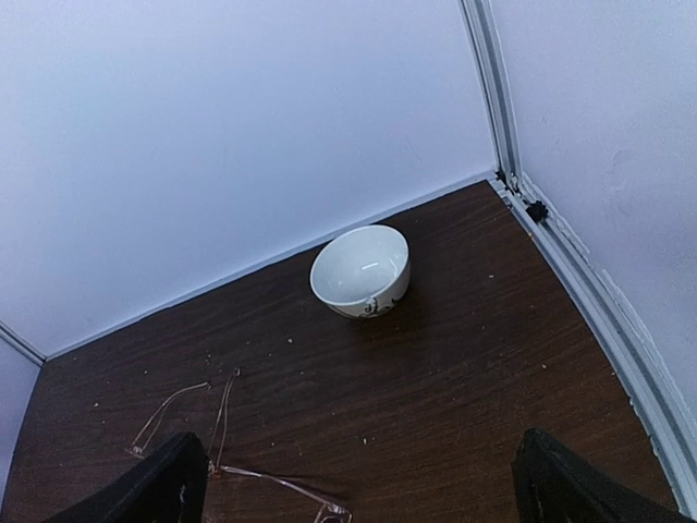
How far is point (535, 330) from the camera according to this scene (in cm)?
34.1

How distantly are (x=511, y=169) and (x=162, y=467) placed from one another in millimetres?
584

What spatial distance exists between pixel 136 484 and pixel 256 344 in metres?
0.43

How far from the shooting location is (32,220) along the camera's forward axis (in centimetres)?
49.3

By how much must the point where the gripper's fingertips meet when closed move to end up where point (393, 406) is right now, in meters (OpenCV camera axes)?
(0.038, 0.093, 0.256)

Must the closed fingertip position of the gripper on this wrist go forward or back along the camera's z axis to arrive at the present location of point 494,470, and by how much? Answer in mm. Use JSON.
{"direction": "forward", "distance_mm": 175}

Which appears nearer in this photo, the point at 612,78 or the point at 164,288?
the point at 612,78

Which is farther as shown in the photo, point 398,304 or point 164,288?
point 164,288

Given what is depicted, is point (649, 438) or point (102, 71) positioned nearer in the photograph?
point (649, 438)

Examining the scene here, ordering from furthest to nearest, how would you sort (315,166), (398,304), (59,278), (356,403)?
(59,278), (315,166), (398,304), (356,403)

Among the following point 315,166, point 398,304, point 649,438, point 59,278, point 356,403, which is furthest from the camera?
point 59,278

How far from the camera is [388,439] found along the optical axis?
32.5 cm

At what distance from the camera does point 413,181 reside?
0.55 m

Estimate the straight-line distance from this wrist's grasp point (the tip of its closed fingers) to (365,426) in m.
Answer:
0.28

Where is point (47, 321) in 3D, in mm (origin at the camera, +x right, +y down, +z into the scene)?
(-724, 149, 654)

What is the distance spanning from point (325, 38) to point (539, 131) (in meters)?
0.30

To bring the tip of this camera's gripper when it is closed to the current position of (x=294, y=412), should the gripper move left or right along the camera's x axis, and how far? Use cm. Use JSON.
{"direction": "left", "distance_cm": 6.8}

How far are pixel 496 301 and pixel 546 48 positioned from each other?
0.918 ft

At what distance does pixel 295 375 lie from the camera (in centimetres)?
41.9

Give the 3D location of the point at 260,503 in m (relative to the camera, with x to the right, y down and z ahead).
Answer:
(-0.097, 0.254, 0.317)

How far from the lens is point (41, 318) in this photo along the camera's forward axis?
0.65 meters

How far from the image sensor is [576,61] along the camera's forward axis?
10.48 inches

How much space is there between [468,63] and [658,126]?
0.996 feet

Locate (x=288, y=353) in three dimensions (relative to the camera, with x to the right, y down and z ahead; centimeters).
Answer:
(-8.2, 11.8, 44.7)

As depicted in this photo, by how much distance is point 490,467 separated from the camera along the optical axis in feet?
0.89

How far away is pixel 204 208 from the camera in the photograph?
0.54 meters

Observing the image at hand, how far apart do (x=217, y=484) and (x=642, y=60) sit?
0.56 meters
